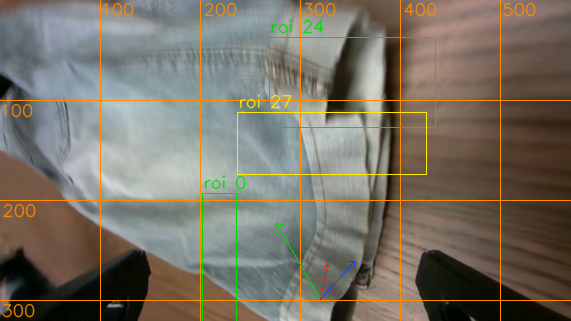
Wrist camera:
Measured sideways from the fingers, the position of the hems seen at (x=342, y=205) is 1.4 inches to the right.
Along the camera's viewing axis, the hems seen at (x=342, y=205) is 6.7 inches out.
